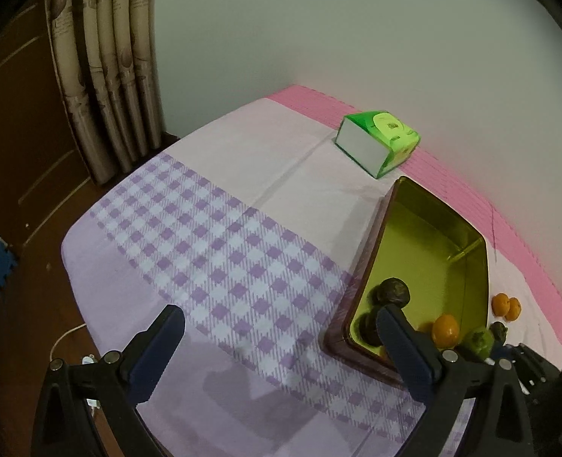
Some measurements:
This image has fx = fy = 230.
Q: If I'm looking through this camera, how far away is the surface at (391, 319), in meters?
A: Approx. 0.087 meters.
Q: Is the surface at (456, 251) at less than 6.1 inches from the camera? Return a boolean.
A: False
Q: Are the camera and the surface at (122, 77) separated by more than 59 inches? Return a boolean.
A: False
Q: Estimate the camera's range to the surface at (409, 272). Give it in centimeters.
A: Approx. 25.3 centimeters.
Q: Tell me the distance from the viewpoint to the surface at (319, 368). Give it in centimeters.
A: Approx. 18.1 centimeters.
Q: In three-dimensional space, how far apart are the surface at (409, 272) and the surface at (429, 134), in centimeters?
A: Approx. 35.7 centimeters.
